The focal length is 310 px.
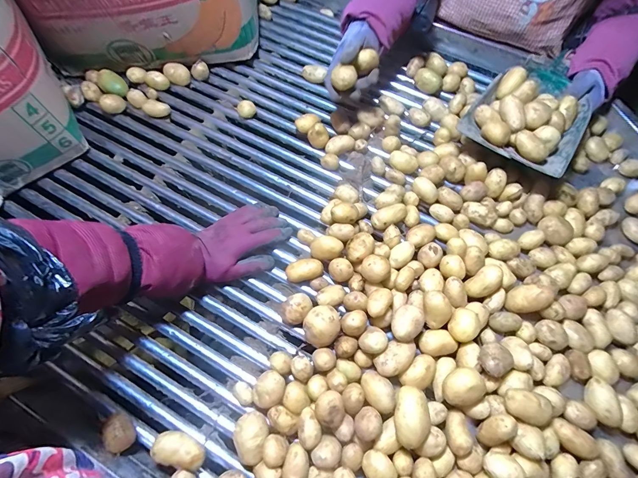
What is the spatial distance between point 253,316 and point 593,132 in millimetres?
743

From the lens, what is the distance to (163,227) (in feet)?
1.408

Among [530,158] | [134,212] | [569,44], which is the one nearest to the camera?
[530,158]

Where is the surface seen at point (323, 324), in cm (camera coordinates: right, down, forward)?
(0.5, 11.6, 42.4)

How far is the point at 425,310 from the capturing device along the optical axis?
44.8 centimetres

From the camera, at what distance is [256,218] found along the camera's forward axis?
506mm

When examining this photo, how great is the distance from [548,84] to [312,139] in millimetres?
455

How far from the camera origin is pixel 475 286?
468 mm

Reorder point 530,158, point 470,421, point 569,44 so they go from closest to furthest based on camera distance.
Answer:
1. point 470,421
2. point 530,158
3. point 569,44

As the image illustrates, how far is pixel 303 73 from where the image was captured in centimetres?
66.4

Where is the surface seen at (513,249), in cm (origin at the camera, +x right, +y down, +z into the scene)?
(31.2, 1.7, 50.6)

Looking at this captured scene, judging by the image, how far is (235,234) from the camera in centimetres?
48.5

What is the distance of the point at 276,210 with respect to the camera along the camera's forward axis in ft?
1.797

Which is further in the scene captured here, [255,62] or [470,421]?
[255,62]

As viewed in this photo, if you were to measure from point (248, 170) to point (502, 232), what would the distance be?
0.471 metres

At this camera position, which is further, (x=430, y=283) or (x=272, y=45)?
(x=272, y=45)

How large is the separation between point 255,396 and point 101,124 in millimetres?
598

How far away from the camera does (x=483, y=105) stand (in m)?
0.544

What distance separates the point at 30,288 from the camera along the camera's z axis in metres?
0.256

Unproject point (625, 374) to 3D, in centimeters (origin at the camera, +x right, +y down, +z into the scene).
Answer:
(43.5, 19.3, 44.7)

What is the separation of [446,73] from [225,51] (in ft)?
1.538

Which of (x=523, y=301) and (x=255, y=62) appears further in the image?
(x=255, y=62)

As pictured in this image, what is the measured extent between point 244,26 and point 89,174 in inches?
16.09
